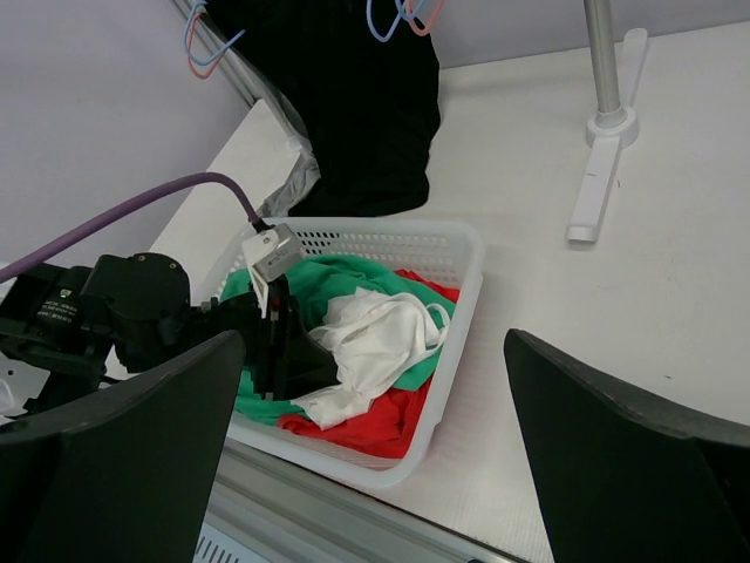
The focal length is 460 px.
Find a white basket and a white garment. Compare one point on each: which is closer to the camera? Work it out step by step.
White basket: at (443, 252), depth ≈ 48.6 cm
White garment: at (379, 334), depth ≈ 42.6 cm
Compare the depths: 42.6 < 48.6
Closer: white garment
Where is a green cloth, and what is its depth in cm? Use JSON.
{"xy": [321, 278], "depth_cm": 50.8}
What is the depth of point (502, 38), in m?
0.769
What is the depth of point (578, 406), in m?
0.098
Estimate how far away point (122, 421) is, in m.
0.081
